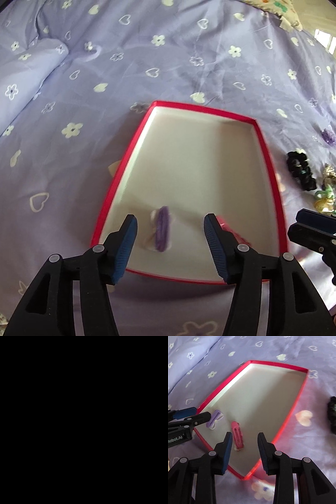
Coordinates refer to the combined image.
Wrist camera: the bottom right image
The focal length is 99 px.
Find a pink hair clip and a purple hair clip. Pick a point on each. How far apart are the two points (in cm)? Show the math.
Pink hair clip: at (237, 437), depth ≈ 18.2 cm
Purple hair clip: at (214, 419), depth ≈ 22.8 cm
Offset in the image plane ≈ 6.4 cm
Depth offset = 22.8 - 18.2 = 4.6 cm
Straight-line distance = √(offset in the image plane² + depth offset²) = √(6.4² + 4.6²) = 7.9 cm
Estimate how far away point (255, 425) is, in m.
0.20
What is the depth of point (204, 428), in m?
0.24
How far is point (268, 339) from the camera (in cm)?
37.0
